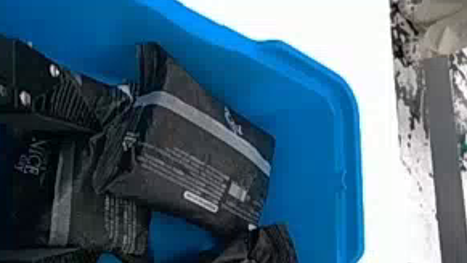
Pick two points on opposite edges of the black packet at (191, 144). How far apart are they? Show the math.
Real size ~ 6.6 cm
Endpoints: (167, 212), (210, 96)
Size in pixels = sqrt((210 - 167)**2 + (212 - 96)**2) = 124 px
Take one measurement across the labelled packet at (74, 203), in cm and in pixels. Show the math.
Real size ~ 5.0 cm
Endpoints: (70, 245), (82, 135)
Size in pixels = sqrt((82 - 70)**2 + (245 - 135)**2) = 111 px
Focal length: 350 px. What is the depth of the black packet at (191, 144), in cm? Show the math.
Depth = focal length * real size / size in pixels = 350 * 6.6 / 124 = 18.6 cm
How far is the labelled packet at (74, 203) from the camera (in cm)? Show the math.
Depth = focal length * real size / size in pixels = 350 * 5.0 / 111 = 15.8 cm
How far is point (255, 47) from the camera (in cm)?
19.3
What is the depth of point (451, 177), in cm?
196.2
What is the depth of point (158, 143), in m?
0.162
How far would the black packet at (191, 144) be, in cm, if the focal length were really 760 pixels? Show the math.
Depth = focal length * real size / size in pixels = 760 * 6.6 / 124 = 40.5 cm
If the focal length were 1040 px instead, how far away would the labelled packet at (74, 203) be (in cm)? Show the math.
Depth = focal length * real size / size in pixels = 1040 * 5.0 / 111 = 46.8 cm
